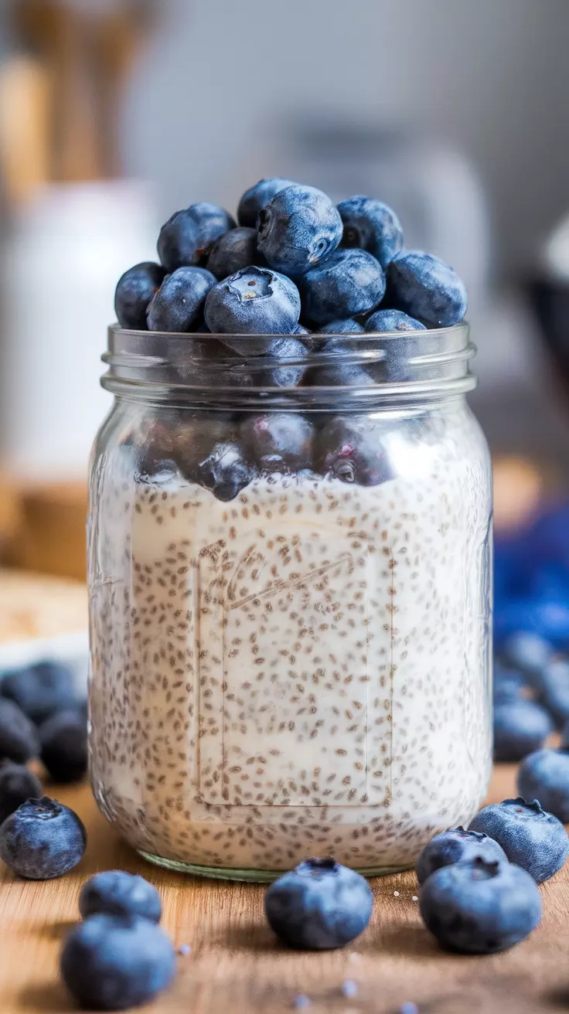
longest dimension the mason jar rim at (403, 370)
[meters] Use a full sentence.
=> The real-world length of the mason jar rim at (403, 370) comes to approximately 0.069 meters.
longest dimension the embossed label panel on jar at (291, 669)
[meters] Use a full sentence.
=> The real-world length of the embossed label panel on jar at (291, 669) comes to approximately 0.053 meters.
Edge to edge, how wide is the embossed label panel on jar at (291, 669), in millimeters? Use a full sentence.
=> The embossed label panel on jar at (291, 669) measures 36 millimeters across.
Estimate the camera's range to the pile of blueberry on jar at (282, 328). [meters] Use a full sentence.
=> The pile of blueberry on jar at (282, 328) is at a depth of 0.344 meters.
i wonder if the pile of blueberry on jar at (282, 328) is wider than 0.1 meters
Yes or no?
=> no
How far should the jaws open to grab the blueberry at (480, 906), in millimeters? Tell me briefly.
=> The blueberry at (480, 906) has a width of 21 millimeters.
